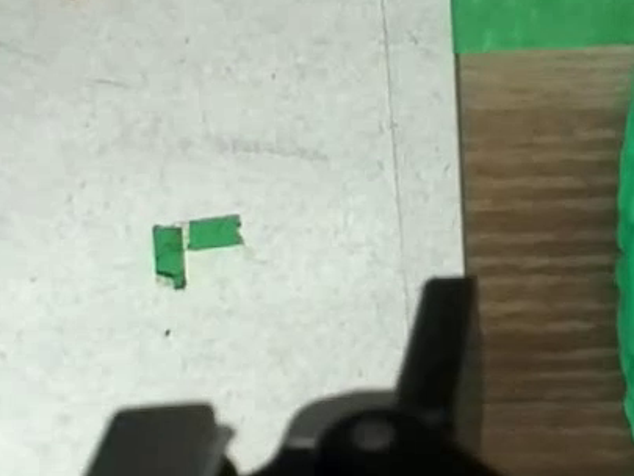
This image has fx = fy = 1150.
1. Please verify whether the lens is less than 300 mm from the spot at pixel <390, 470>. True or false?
True
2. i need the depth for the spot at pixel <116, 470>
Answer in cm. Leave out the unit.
11.4
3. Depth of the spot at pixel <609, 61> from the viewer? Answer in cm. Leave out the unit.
19.6
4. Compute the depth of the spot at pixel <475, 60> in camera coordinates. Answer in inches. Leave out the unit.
7.9
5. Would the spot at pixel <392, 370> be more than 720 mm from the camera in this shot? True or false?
True
